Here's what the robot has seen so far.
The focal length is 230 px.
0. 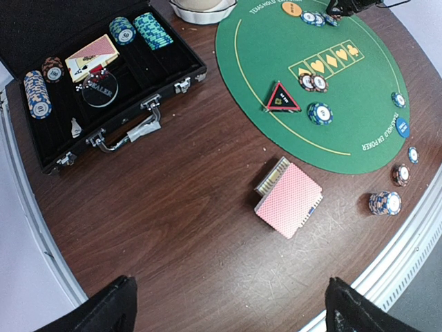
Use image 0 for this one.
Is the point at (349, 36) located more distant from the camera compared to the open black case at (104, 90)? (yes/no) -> yes
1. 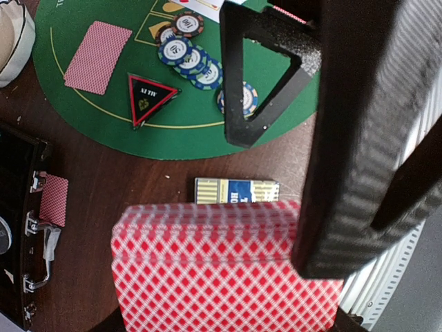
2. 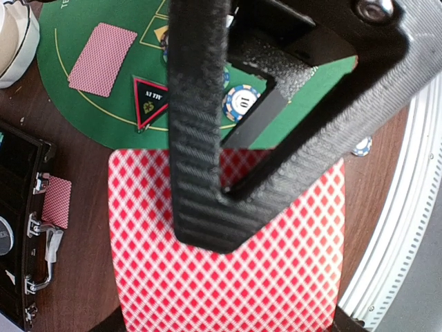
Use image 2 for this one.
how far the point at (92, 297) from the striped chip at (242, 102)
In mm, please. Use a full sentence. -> The striped chip at (242, 102) lies at a distance from the point at (92, 297) of about 320 mm.
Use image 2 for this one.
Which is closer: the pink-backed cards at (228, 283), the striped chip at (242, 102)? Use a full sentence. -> Comparing how far the pink-backed cards at (228, 283) and the striped chip at (242, 102) are from the camera, the nearer is the pink-backed cards.
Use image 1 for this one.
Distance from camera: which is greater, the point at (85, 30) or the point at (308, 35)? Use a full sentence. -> Ranking the point at (85, 30) and the point at (308, 35) by depth, the farther comes out as the point at (85, 30).
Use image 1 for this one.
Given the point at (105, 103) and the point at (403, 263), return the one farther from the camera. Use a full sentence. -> When the point at (105, 103) and the point at (403, 263) are compared by camera distance, the farther is the point at (403, 263).
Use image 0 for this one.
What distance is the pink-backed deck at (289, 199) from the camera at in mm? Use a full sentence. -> From the lens, the pink-backed deck at (289, 199) is about 316 mm away.
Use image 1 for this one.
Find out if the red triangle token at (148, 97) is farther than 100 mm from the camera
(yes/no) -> yes
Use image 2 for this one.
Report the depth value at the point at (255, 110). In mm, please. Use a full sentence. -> The point at (255, 110) is at a depth of 101 mm.
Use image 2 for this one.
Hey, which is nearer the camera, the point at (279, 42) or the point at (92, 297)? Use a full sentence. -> Looking at the point at (279, 42) and the point at (92, 297), what sits nearer the lens is the point at (279, 42).
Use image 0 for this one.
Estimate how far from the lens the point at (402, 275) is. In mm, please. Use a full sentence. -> The camera is separated from the point at (402, 275) by 357 mm.
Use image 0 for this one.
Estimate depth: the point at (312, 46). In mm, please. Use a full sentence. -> The photo places the point at (312, 46) at a depth of 418 mm.
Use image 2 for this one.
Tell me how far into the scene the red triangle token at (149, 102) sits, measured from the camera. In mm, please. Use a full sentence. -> The range from the camera to the red triangle token at (149, 102) is 235 mm.
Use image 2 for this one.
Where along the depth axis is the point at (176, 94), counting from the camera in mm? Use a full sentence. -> The point at (176, 94) is at a depth of 40 mm.
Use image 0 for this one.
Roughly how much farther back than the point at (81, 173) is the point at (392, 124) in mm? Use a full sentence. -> Taking the point at (81, 173) as the reference, the point at (392, 124) is farther away by 100 mm.
